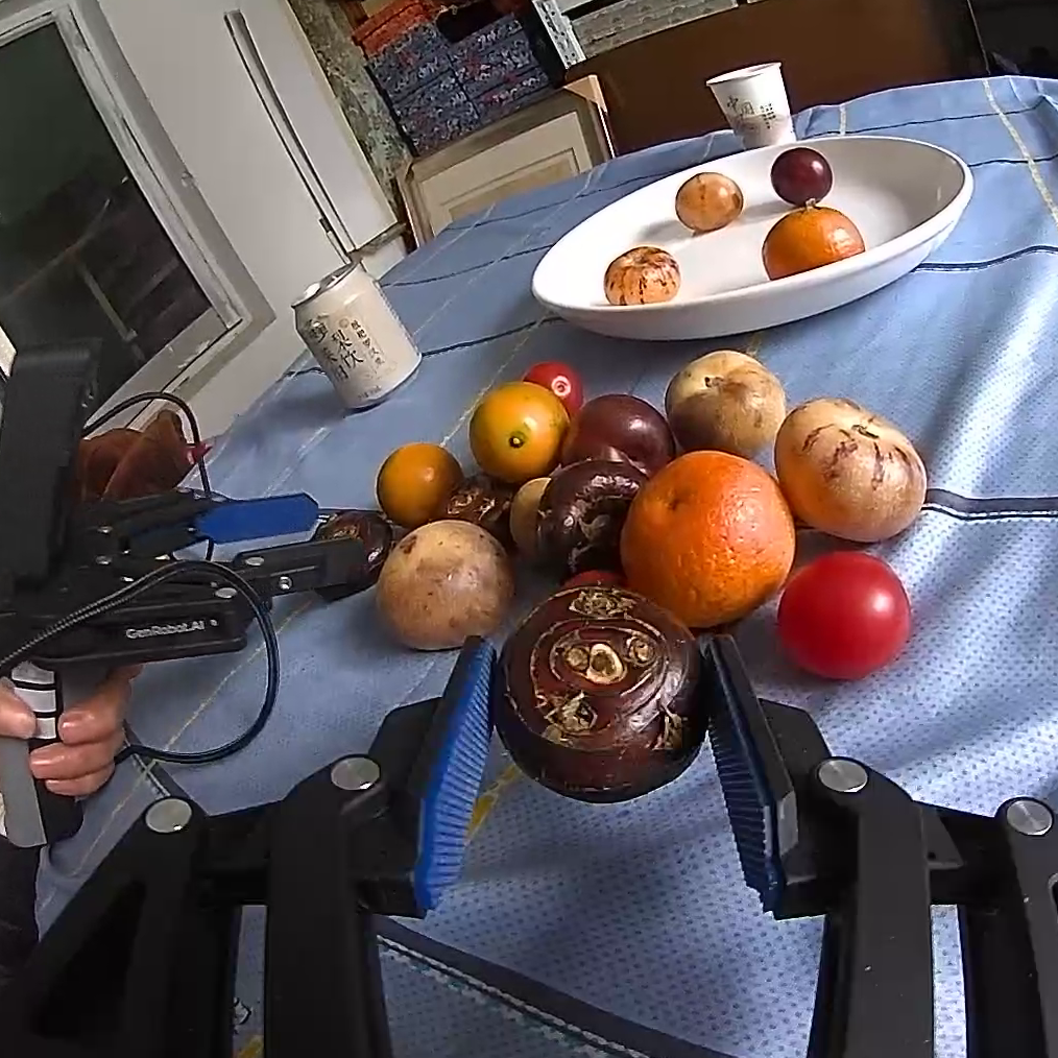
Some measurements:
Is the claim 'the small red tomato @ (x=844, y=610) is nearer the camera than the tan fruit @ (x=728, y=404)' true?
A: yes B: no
A: yes
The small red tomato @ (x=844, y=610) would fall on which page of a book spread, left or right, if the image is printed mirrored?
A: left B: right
A: left
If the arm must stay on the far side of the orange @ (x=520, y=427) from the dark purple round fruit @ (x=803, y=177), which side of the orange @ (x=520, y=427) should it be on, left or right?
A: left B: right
A: left
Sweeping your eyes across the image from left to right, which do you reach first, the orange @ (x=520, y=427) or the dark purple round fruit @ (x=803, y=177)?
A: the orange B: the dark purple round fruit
A: the orange
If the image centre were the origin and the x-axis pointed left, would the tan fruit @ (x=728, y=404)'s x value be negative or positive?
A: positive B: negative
B: negative
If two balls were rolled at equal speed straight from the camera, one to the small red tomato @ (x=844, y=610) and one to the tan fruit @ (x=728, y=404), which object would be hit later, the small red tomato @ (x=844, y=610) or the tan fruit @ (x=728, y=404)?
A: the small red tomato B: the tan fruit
B: the tan fruit
